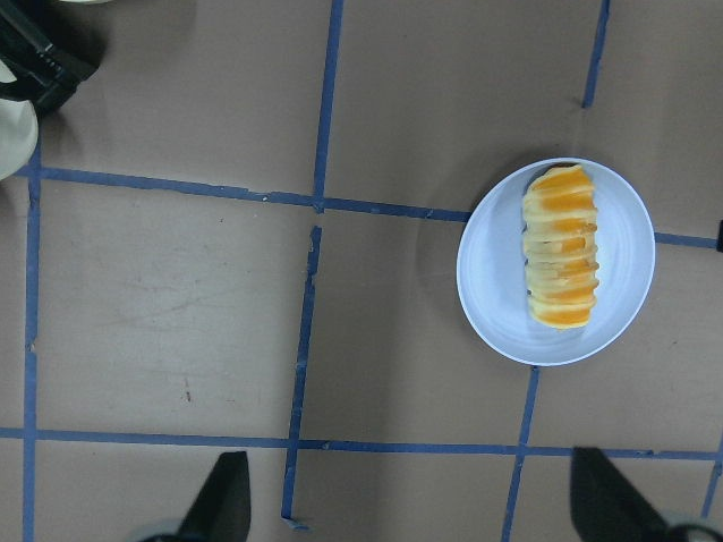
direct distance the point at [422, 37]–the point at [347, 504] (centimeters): 45.9
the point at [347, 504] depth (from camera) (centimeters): 54.0
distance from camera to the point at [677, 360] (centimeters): 56.5
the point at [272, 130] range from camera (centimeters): 46.2
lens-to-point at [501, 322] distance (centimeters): 52.2
